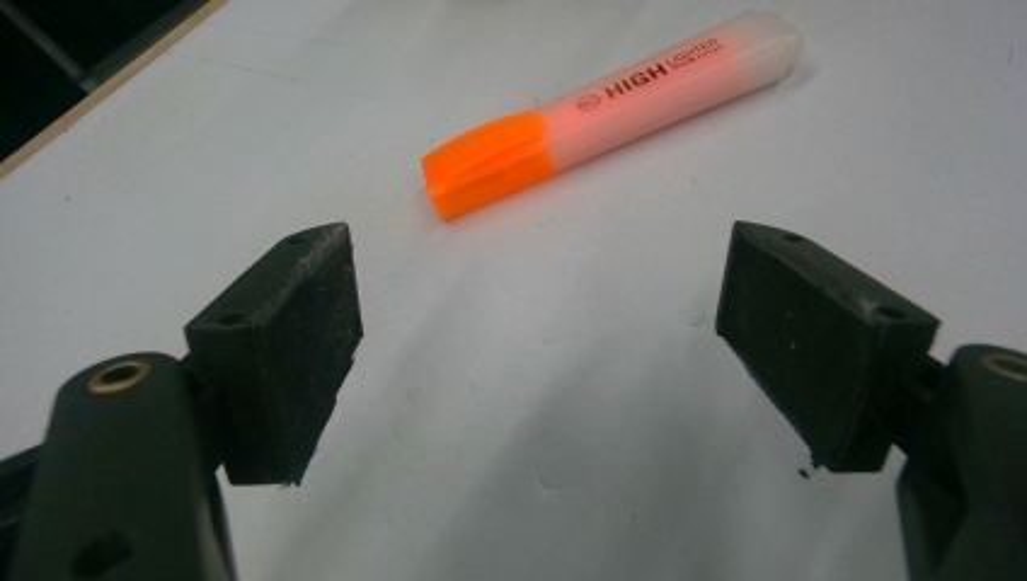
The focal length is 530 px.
Would the orange highlighter at (611, 110) go between two walls 1cm apart?
No.
What depth does the camera see the orange highlighter at (611, 110) at? Roughly is fine.
16cm.
Compute the real length of the orange highlighter at (611, 110). Roughly is fine.
12cm.
